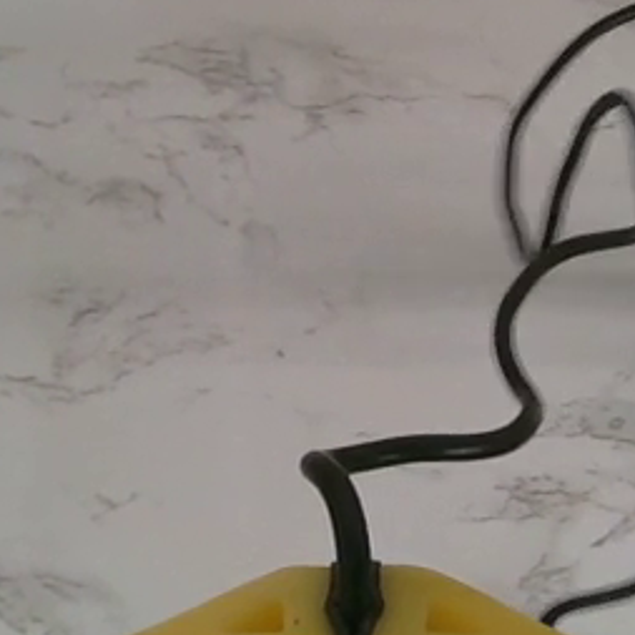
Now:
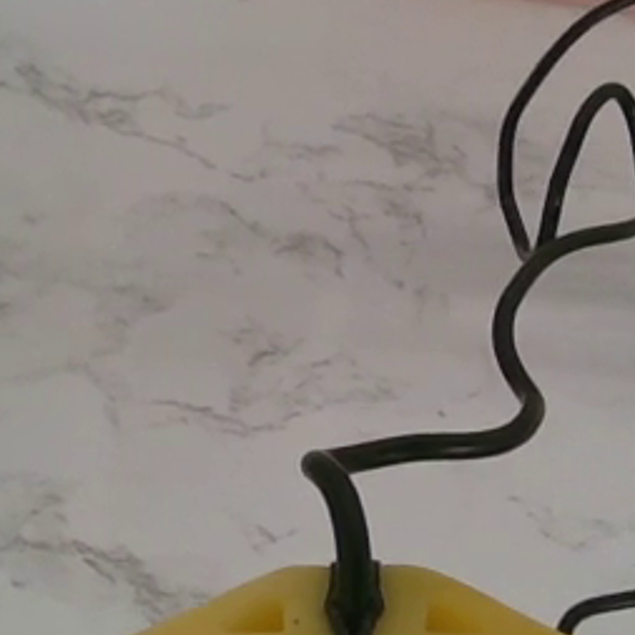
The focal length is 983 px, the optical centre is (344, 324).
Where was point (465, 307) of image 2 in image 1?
[296, 242]
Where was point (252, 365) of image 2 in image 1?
[73, 325]
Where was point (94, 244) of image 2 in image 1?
out of view
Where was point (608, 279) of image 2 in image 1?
[445, 194]
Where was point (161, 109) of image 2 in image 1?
out of view
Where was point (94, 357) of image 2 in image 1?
out of view
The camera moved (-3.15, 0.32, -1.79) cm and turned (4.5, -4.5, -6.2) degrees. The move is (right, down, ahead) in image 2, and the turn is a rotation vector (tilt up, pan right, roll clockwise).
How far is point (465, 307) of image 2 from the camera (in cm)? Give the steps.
In image 1: (296, 242)
Lens distortion: small
With the camera's turn undone = (296, 242) rotated by (-4.5, 4.5, 6.2) degrees = (378, 319)
Shift in x = 378 - 465 = -87 px
Pixels from centre = 378 - 344 = 34 px
Depth = (focal length · move right - pixels from centre · move ahead) / shift = (983 · (-3.15) - 34 · (-1.79)) / (-87) = (-3096.45 - (-60.86)) / (-87) = -3035.59 / (-87) = 34.9 cm
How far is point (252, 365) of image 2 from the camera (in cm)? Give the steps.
In image 1: (73, 325)
Lens distortion: small
With the camera's turn undone = (73, 325) rotated by (-4.5, 4.5, 6.2) degrees = (151, 377)
Shift in x = 151 - 252 = -101 px
Pixels from centre = 151 - 344 = -193 px
Depth = (focal length · move right - pixels from centre · move ahead) / shift = (983 · (-3.15) - (-193) · (-1.79)) / (-101) = (-3096.45 - 345.47) / (-101) = -3441.92 / (-101) = 34.1 cm
